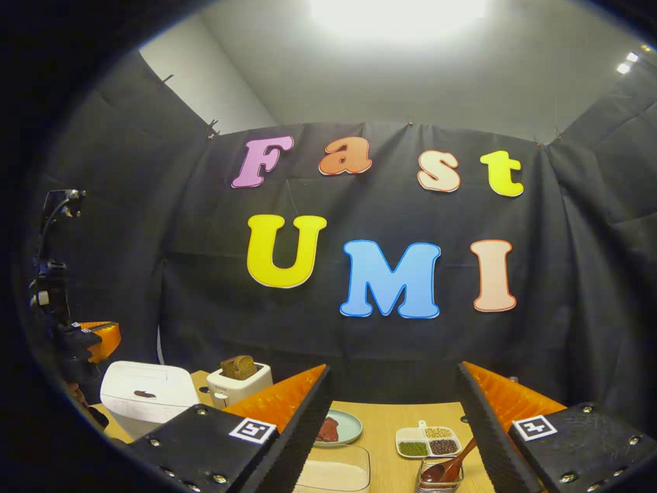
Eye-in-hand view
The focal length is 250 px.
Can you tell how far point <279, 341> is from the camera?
0.843 m

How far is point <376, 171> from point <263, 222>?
0.517 m

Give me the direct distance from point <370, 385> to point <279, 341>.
0.369 m

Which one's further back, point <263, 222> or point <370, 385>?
point <263, 222>

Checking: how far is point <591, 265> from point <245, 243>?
1.325 m

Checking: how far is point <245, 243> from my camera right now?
0.980 m

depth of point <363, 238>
0.896 m

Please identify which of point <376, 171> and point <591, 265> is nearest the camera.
point <591, 265>

